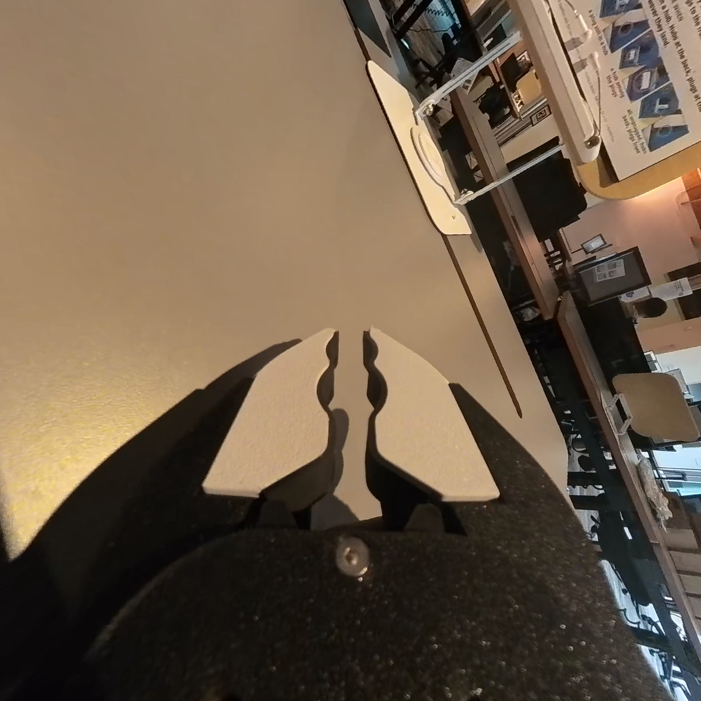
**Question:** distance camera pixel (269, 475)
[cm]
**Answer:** ~6 cm

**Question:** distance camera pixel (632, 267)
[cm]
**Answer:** ~175 cm

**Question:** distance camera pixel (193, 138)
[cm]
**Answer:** ~15 cm

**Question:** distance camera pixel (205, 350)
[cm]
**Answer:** ~12 cm

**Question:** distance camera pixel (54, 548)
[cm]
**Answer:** ~8 cm

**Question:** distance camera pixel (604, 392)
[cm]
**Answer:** ~158 cm

